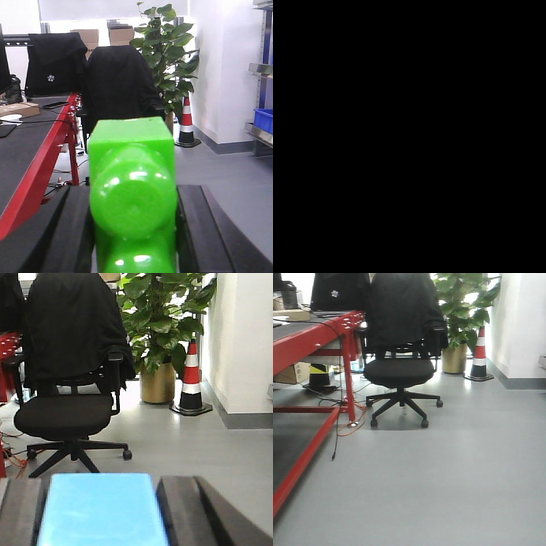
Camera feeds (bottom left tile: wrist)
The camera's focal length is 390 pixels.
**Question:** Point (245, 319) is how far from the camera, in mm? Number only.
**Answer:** 2292

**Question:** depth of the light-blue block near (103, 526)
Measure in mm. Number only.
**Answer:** 87

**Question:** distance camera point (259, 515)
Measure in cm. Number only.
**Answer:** 178.5

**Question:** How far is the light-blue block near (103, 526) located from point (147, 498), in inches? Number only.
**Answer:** 0.6

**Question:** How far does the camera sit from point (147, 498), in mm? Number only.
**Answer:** 97

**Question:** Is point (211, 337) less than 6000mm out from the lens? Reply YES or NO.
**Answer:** YES

